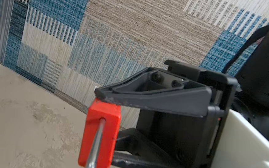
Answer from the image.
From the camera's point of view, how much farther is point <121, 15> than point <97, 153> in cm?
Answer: 56.2cm, approximately.
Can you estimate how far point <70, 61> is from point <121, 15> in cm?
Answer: roughly 25.2cm
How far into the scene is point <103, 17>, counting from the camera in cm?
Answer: 67.5cm.
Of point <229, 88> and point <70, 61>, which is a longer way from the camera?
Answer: point <70, 61>
